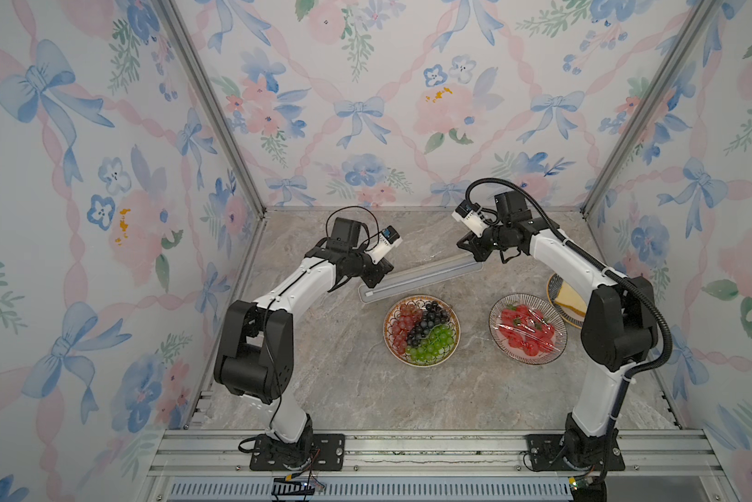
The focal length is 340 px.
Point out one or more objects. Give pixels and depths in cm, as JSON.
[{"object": "round plate with grapes", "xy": [419, 327], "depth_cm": 90.1}, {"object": "mixed colour grapes", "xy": [418, 327], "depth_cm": 90.2}]
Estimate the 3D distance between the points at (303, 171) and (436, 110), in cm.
48.3
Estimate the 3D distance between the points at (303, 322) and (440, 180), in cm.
63.7
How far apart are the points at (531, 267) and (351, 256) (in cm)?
61.0
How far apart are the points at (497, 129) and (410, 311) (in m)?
0.601
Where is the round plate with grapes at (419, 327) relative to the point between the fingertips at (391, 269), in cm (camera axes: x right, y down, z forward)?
7.3, 15.2, -1.4
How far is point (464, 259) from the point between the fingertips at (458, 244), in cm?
6.0
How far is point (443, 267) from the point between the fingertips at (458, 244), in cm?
8.0
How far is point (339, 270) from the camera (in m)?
0.669
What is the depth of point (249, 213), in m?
1.225
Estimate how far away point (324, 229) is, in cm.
118.1
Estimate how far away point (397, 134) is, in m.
1.046
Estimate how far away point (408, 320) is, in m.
0.911
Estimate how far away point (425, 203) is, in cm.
126.2
